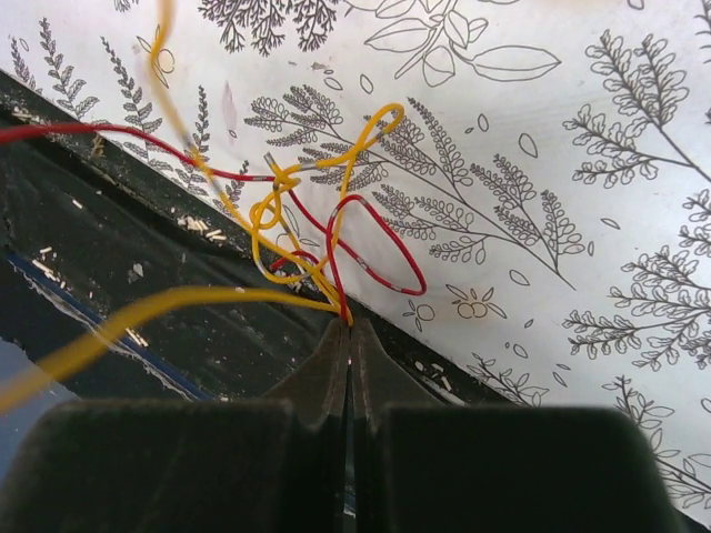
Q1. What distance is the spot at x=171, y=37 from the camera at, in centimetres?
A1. It's about 14.1 centimetres away.

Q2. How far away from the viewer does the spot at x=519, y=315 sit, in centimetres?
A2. It's 12.9 centimetres away.

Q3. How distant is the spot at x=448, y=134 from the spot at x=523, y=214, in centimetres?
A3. Roughly 3.0 centimetres.

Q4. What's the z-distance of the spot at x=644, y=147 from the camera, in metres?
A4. Roughly 0.104 metres.

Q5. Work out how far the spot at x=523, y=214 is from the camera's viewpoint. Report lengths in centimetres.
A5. Approximately 11.9 centimetres.

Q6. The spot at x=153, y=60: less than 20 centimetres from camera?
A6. Yes.

